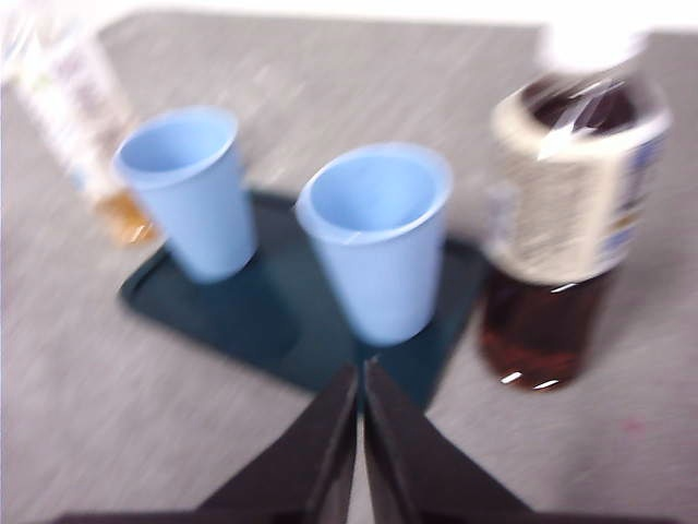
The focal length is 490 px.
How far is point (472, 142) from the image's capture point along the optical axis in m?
0.488

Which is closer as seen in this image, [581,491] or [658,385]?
[581,491]

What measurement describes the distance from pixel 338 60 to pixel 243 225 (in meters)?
0.368

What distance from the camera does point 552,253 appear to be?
21.8 cm

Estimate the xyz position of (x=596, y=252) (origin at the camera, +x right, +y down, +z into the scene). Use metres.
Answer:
(0.104, -0.003, 0.216)

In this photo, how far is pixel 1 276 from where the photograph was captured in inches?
17.29

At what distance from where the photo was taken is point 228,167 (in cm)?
33.6

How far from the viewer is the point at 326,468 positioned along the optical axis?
0.254 ft

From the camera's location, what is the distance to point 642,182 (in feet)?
0.654

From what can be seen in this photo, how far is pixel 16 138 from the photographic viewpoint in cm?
62.5

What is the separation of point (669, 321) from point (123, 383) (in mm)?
367

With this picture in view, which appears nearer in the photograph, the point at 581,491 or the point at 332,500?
the point at 332,500

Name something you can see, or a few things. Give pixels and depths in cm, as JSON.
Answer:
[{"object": "dark bottle", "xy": [567, 213], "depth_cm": 20.2}, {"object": "oolong bottle", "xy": [76, 109], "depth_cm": 35.8}]

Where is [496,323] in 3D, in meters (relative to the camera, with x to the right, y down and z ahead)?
(0.079, 0.036, 0.279)

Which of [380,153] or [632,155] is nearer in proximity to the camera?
[632,155]

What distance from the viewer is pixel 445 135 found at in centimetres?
50.2

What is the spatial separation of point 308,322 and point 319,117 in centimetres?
29.4

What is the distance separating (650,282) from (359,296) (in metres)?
0.208
